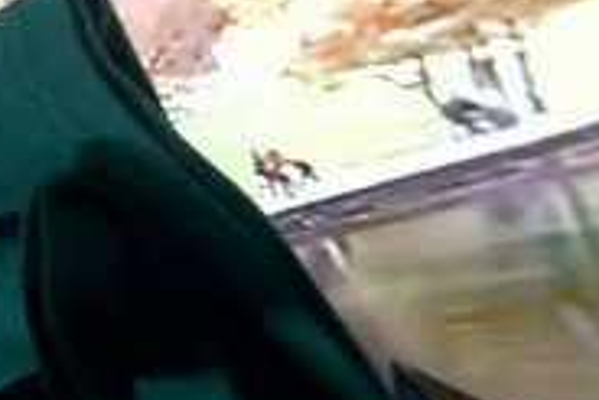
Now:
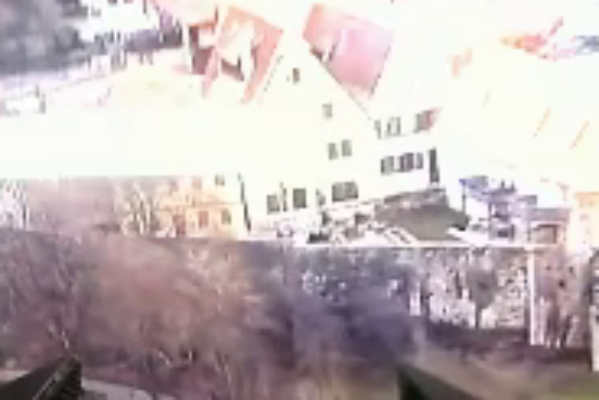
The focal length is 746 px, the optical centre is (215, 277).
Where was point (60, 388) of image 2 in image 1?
on the gripper
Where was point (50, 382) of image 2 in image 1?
on the gripper
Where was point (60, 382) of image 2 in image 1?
on the gripper
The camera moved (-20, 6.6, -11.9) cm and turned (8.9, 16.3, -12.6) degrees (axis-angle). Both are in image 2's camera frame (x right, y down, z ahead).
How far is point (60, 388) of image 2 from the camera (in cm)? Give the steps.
In image 1: it moves with the camera, so can't triangulate
Estimated depth ≈ 15.2 cm
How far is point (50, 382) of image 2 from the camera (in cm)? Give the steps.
In image 1: it moves with the camera, so can't triangulate
Estimated depth ≈ 14.8 cm
